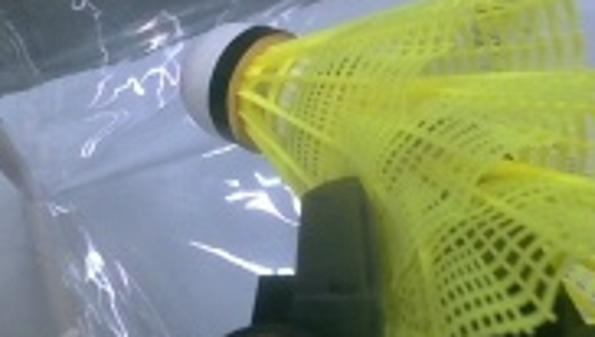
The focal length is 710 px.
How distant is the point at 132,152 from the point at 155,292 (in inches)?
3.04

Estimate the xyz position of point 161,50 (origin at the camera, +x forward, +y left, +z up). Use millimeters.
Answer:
(385, 72, 62)

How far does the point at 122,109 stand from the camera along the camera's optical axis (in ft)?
1.201

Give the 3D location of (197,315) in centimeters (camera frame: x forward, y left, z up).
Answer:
(30.0, 4.2, -6.2)

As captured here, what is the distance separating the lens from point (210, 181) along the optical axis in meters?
0.340

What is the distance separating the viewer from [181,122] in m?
0.359

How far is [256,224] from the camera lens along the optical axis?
32.6 cm

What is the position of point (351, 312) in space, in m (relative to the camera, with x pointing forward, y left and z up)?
(0.075, -0.006, -0.015)

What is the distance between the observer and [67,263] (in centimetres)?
31.1

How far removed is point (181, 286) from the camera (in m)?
0.309

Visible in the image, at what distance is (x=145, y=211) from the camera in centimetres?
33.1

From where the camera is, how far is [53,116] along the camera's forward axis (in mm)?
364

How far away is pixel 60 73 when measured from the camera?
380mm
